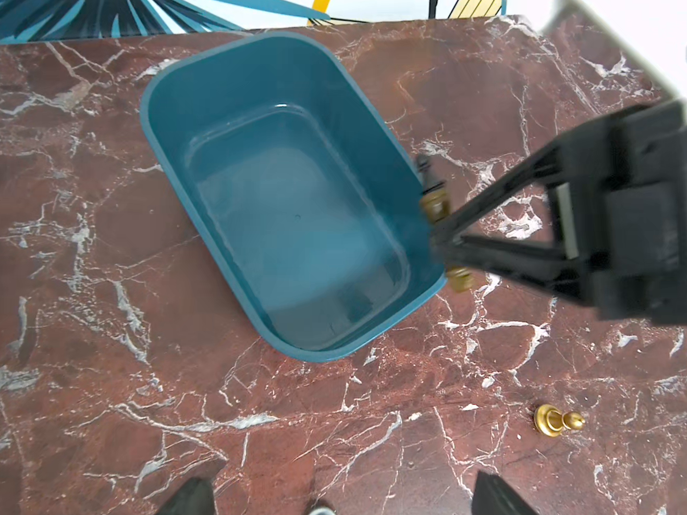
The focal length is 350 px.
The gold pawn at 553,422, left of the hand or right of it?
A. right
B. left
A

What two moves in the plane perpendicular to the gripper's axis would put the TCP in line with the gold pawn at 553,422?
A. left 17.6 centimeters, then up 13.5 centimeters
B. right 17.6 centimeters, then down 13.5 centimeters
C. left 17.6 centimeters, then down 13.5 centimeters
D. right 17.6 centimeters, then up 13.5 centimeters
B

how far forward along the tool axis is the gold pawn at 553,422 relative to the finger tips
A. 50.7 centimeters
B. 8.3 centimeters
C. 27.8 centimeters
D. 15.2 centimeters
D

